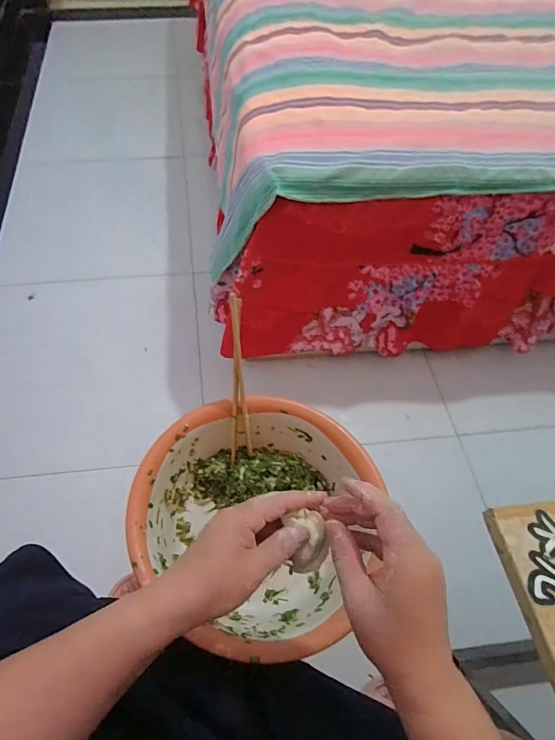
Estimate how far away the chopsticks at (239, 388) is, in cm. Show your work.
Edges: (233, 293), (234, 462)
Physical size ≈ 21.1 cm
Size in pixels = sqrt((234 - 233)^2 + (462 - 293)^2) = 169 px
Focal length ≈ 400 px
Distance from the camera = focal length * physical size / size in pixels = 400 * 21.1 / 169 = 49.9 cm
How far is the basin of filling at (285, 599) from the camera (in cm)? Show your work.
Edges: (255, 396), (255, 662)
Physical size ≈ 33.6 cm
Size in pixels = 662 - 396 = 266 px
Distance from the camera = focal length * physical size / size in pixels = 400 * 33.6 / 266 = 50.5 cm
